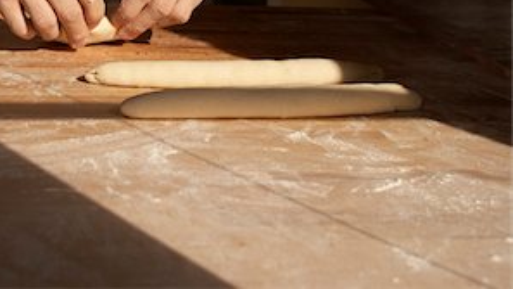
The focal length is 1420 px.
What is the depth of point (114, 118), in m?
1.595
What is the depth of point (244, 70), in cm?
174.3
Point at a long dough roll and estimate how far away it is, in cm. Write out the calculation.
Pixel: (273, 101)
Edge pixels: (121, 108), (418, 97)
Apparent size = sqrt((418 - 121)^2 + (108 - 97)^2) = 297 px
Physical size: about 34.0 cm
Depth = focal length * physical size / apparent size = 1420 * 34.0 / 297 = 162.6 cm
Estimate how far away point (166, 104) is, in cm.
160.0
